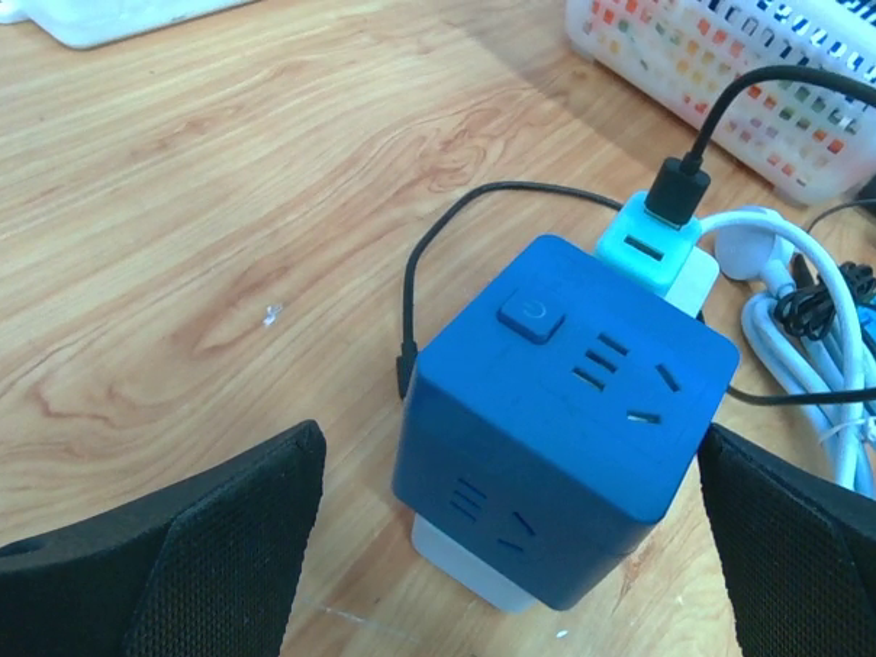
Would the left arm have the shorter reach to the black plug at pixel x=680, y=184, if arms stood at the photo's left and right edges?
No

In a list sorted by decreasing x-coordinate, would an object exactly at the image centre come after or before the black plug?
After

